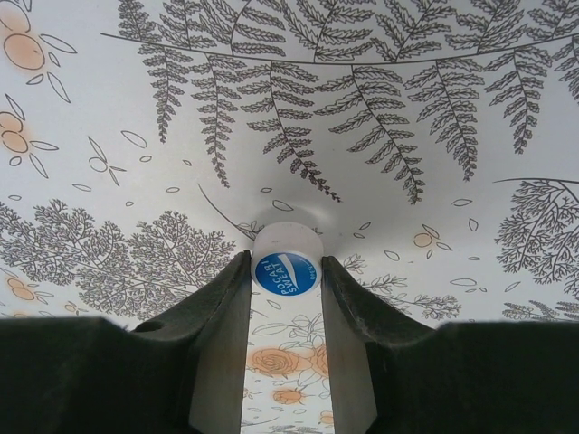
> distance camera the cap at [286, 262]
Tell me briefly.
It's about 134 mm away.
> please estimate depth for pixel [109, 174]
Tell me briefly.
Approximately 139 mm.
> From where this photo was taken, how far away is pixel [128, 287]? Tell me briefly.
Pixel [128, 287] sits about 178 mm away.
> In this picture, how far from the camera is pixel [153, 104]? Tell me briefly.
I'd say 121 mm.
